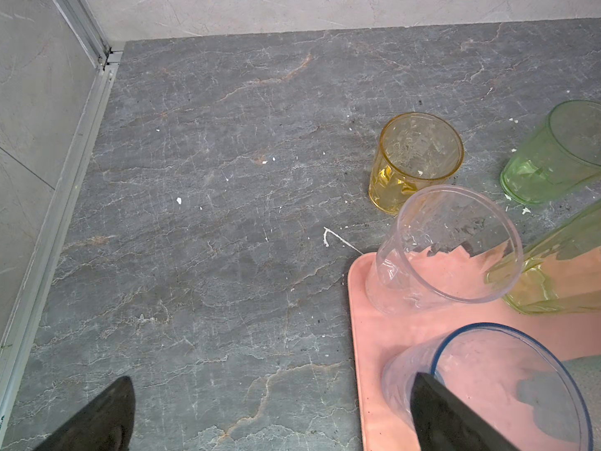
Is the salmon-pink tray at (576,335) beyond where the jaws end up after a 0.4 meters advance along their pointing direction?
no
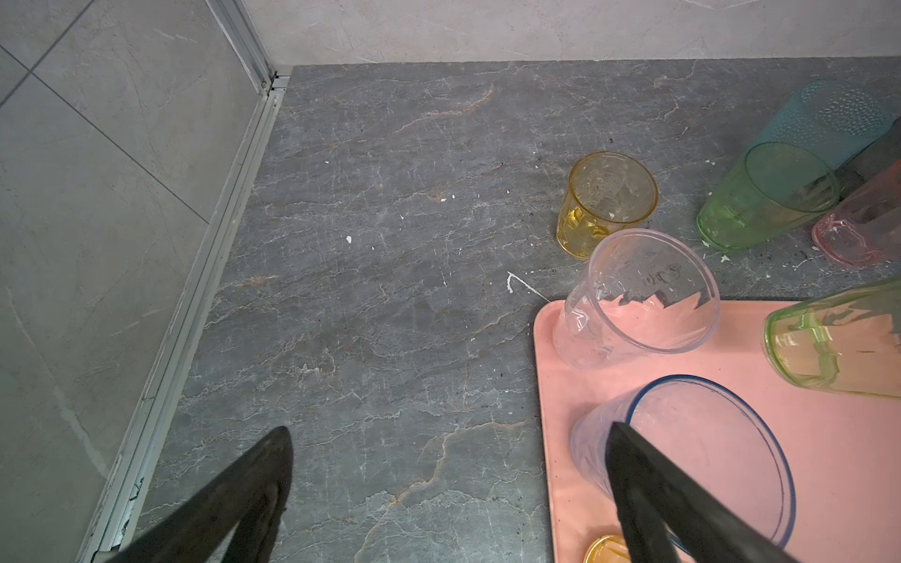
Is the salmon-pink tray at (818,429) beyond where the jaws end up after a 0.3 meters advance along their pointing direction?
no
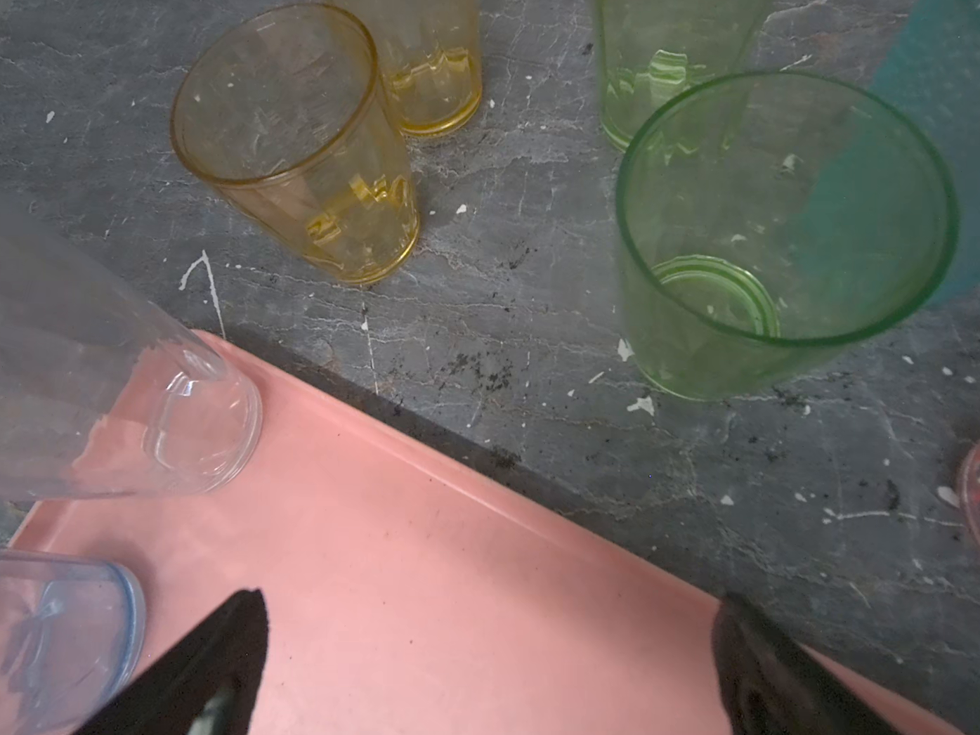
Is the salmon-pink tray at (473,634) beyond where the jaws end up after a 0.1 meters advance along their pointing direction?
no
